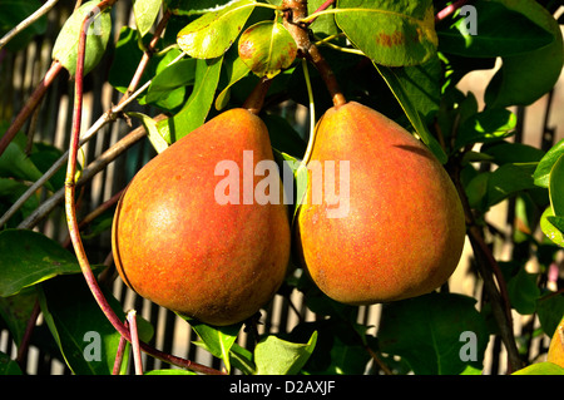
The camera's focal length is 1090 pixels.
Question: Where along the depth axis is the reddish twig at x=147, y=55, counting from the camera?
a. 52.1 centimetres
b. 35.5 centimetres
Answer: a. 52.1 centimetres

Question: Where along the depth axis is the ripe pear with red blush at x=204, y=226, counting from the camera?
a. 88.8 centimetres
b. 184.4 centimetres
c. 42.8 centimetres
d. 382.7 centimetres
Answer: c. 42.8 centimetres

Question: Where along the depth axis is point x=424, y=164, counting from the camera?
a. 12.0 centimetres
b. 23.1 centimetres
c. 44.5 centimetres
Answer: c. 44.5 centimetres

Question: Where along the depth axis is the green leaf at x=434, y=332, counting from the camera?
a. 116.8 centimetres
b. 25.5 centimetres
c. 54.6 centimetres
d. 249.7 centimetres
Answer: c. 54.6 centimetres

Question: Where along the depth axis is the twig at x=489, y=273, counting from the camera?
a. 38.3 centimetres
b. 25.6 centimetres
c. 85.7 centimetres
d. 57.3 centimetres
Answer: d. 57.3 centimetres

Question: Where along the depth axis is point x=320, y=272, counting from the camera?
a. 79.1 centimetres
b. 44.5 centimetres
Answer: b. 44.5 centimetres

